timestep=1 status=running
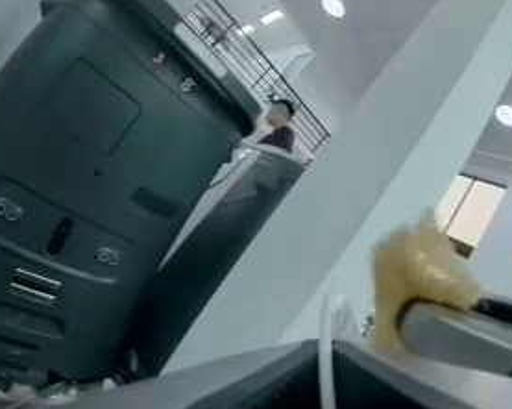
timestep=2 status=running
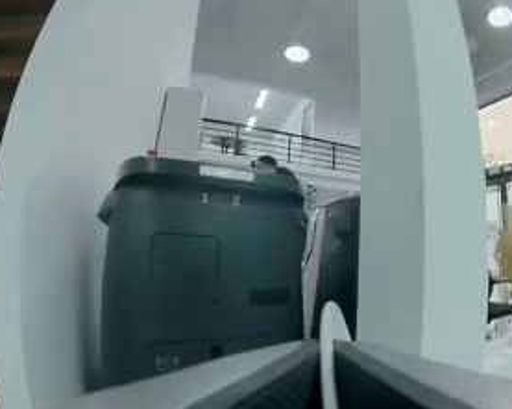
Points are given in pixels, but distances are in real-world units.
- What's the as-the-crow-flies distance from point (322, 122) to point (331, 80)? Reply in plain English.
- Close to 101.3cm.
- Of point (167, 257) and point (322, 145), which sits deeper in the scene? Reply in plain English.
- Point (322, 145), by depth.
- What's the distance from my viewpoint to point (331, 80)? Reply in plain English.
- Maybe 550.2cm.
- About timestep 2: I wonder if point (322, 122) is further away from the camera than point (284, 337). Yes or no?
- yes
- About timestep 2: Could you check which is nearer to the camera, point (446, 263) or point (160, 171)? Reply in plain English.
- point (446, 263)
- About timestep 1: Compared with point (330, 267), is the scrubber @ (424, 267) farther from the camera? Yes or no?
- no
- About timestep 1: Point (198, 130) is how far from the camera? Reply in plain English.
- Close to 62.0cm.
